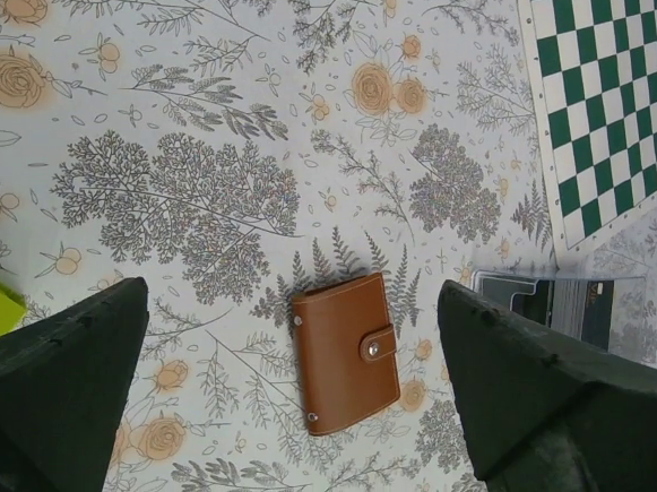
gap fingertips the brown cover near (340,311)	20 cm.
